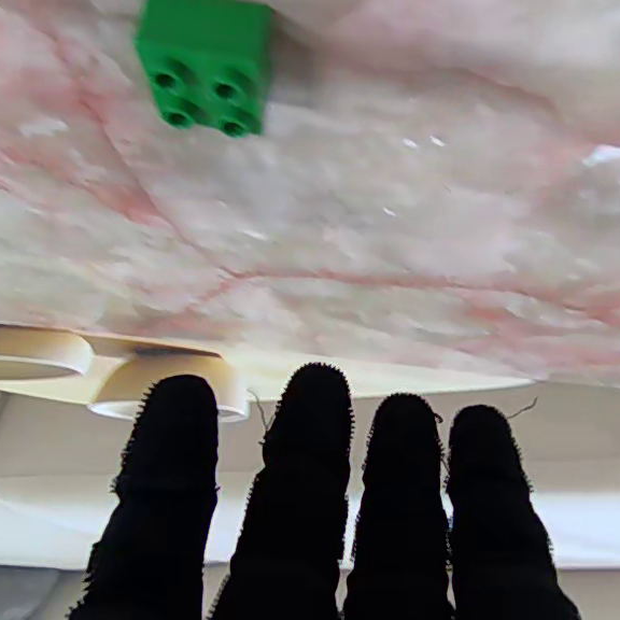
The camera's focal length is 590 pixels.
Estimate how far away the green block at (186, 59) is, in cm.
15.7
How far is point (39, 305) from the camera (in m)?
0.449
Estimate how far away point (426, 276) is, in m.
0.314
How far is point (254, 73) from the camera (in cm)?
15.8
